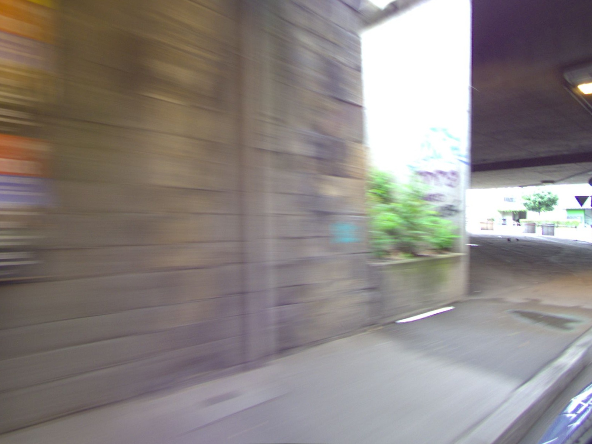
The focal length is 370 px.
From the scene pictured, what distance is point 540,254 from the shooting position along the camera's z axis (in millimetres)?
14424

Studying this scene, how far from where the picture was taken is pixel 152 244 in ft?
9.13

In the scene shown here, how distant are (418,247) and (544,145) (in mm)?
12772

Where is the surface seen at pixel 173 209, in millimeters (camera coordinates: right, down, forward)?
(-974, -96, 2890)

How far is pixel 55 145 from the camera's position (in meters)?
2.38

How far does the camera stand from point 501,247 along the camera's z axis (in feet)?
57.7

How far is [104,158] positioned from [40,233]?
0.63 meters

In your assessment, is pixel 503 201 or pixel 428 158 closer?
pixel 428 158

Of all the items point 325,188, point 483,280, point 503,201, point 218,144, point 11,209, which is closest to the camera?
point 11,209

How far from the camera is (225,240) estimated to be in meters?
3.20

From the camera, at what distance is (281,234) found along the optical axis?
3609 millimetres

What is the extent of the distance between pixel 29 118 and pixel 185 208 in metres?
1.17

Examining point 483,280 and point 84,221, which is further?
point 483,280

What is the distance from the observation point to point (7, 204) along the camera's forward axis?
7.15 ft

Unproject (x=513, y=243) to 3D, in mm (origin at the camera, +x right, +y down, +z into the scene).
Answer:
(11708, 1101, 20092)

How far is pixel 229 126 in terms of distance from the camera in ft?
10.7

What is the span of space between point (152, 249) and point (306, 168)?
1.81 metres

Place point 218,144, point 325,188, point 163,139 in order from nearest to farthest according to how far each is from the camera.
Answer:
point 163,139 < point 218,144 < point 325,188

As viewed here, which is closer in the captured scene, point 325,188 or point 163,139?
point 163,139

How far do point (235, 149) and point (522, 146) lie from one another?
1581cm

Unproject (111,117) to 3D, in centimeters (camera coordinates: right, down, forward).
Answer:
(-132, -72, 259)

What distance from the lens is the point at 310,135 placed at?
3.92 m

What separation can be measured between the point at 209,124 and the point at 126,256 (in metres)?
1.25
